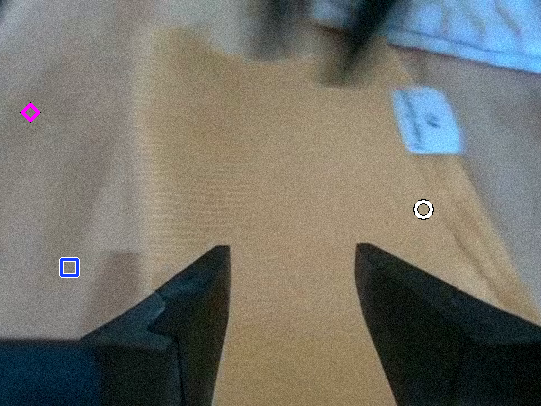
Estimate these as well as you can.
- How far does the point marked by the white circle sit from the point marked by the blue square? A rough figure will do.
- As the crow flies, the point marked by the blue square to the point marked by the white circle is 20 centimeters.
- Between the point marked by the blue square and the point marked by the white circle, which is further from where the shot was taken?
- From the camera's viewpoint, the farther of the point marked by the white circle and the point marked by the blue square is the point marked by the white circle.
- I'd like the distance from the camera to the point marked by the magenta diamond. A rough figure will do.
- The picture puts the point marked by the magenta diamond at a depth of 20 centimeters.
